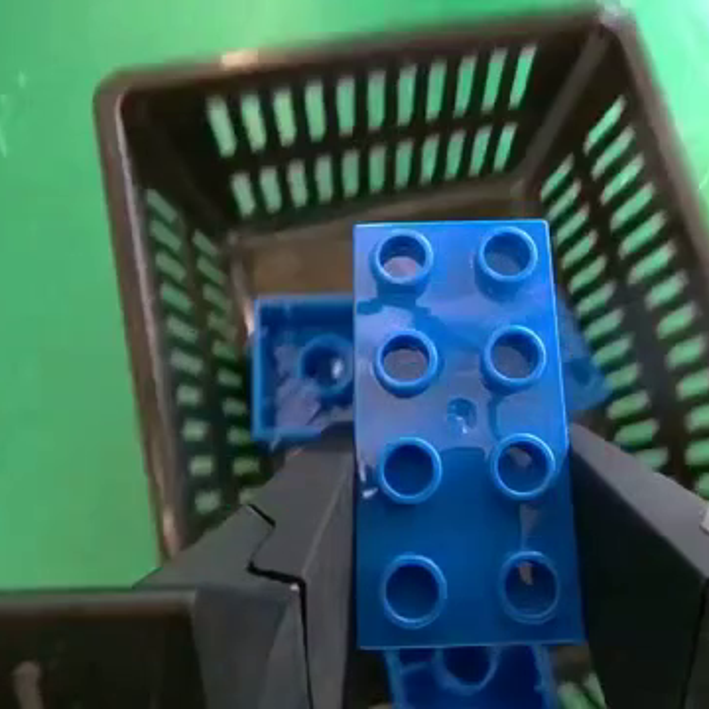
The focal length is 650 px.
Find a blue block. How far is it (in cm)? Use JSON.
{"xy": [465, 544], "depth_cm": 9.0}
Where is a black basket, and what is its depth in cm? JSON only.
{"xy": [487, 121], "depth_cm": 15.4}
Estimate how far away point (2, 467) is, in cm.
15.5
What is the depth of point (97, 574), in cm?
15.2
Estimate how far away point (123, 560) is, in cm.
15.3
